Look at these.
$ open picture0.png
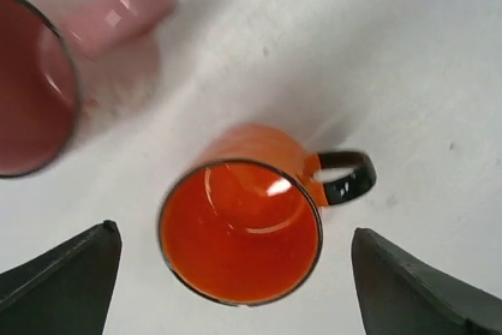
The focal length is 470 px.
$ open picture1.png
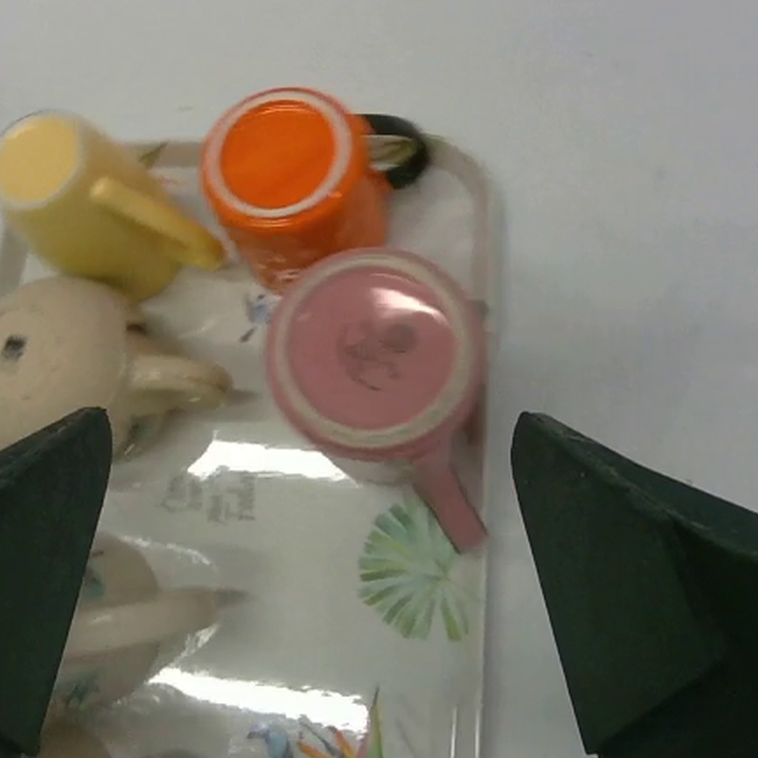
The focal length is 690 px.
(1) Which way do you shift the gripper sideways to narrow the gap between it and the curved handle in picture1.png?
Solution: left
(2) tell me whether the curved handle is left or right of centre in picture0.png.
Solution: left
